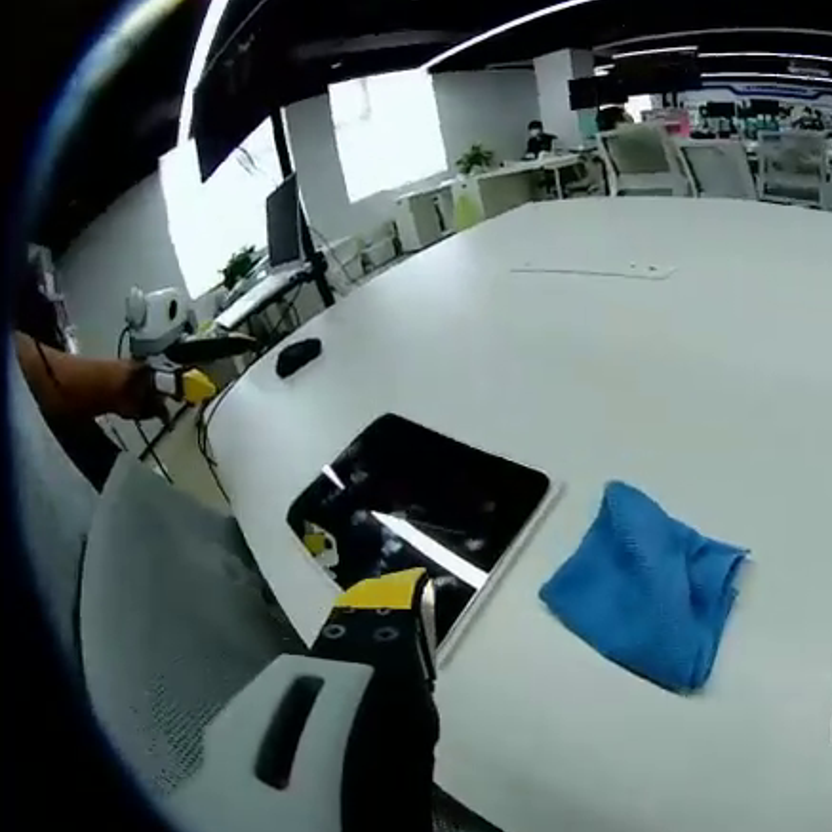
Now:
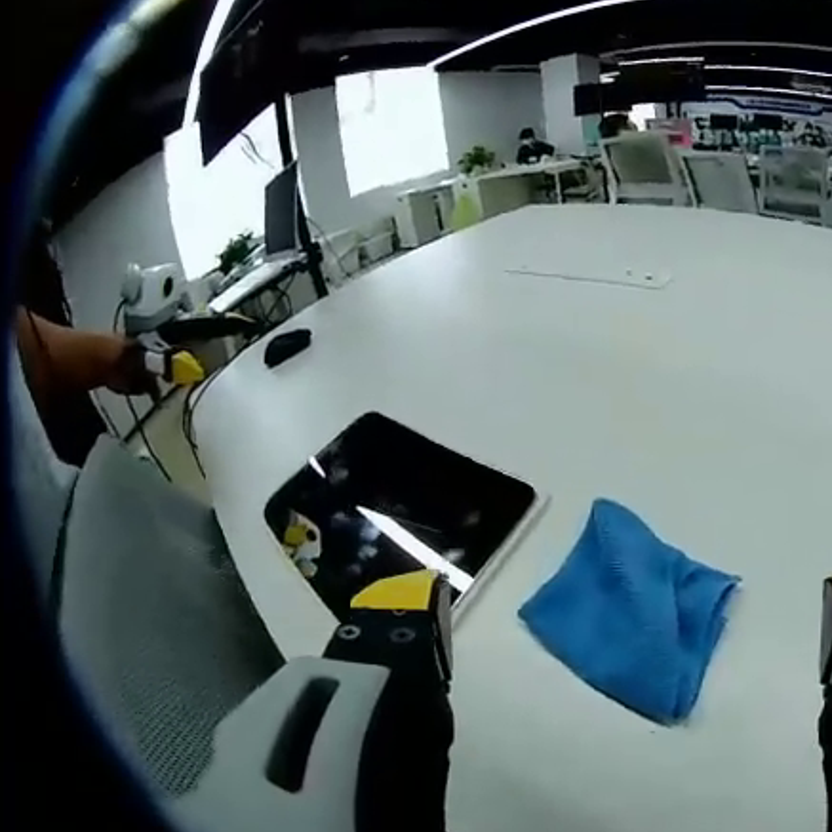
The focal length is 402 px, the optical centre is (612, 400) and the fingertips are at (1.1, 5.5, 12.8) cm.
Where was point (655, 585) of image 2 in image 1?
[668, 560]
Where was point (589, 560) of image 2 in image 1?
[604, 540]
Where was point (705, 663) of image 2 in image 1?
[718, 634]
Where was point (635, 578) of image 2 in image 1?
[648, 554]
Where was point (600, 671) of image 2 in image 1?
[618, 644]
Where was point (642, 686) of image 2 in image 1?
[658, 658]
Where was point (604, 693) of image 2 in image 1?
[622, 666]
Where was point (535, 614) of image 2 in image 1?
[554, 593]
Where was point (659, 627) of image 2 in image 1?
[673, 600]
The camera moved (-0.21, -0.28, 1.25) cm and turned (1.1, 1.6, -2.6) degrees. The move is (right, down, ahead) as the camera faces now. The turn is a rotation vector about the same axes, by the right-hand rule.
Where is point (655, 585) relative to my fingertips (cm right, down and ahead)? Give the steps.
Match in image 1: (668, 560)
Lens distortion: too large to triangulate
Depth ≈ 18.7 cm
Right of the camera ≈ 2.2 cm
Down from the camera ≈ 9.4 cm
From the fingertips = (right, down, depth) − fingertips = (2.2, 9.4, 18.7) − (1.1, 5.5, 12.8) = (1.1, 3.9, 5.9) cm
Is that point where the fingertips would close? no
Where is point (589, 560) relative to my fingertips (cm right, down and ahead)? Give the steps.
Match in image 1: (604, 540)
Lens distortion: too large to triangulate
Depth ≈ 20.3 cm
Right of the camera ≈ -1.3 cm
Down from the camera ≈ 8.6 cm
From the fingertips = (right, down, depth) − fingertips = (-1.3, 8.6, 20.3) − (1.1, 5.5, 12.8) = (-2.4, 3.1, 7.5) cm
Is that point where the fingertips would close? no
